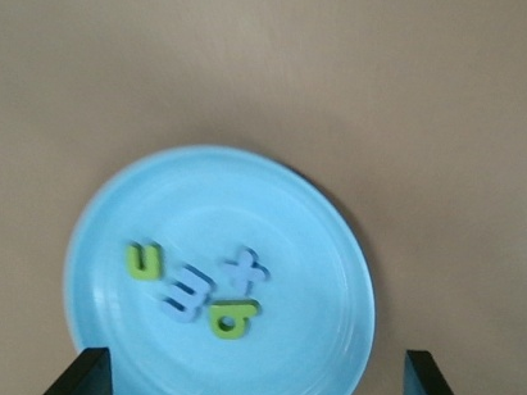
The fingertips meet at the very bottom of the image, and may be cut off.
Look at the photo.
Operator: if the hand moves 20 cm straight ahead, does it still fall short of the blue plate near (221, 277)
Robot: no
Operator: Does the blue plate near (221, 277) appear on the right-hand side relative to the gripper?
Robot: no
